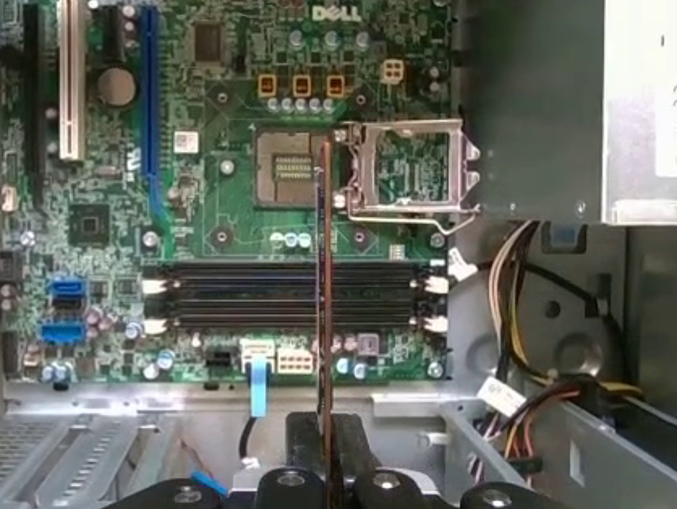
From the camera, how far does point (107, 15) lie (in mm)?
323

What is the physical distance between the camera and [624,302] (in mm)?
391

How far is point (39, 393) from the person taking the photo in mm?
348

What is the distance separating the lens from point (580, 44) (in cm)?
23.3

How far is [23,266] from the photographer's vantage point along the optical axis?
0.334 m

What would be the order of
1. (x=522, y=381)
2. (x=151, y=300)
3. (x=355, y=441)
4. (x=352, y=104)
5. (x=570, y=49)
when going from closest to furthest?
(x=355, y=441) < (x=570, y=49) < (x=151, y=300) < (x=352, y=104) < (x=522, y=381)

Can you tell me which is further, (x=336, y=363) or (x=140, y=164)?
(x=336, y=363)

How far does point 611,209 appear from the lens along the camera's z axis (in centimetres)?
22.1

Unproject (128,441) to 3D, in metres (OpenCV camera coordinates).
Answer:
(-0.104, 0.093, 0.311)

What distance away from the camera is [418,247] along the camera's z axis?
1.181 feet

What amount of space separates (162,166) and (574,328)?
0.830 ft

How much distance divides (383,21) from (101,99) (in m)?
0.158

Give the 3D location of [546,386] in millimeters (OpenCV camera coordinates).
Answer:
(104, 66, 332)

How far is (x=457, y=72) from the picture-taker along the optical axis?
0.365 meters

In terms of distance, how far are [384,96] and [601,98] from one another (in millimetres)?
150

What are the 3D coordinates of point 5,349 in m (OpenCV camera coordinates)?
(-0.181, 0.052, 0.334)

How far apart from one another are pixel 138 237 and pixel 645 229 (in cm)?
28.1

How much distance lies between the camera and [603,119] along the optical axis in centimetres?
22.0

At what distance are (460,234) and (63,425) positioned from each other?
0.243 metres

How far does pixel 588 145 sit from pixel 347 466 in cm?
15.4

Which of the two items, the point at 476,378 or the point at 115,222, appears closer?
the point at 115,222

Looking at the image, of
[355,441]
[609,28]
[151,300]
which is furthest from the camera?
[151,300]

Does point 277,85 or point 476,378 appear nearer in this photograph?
point 277,85
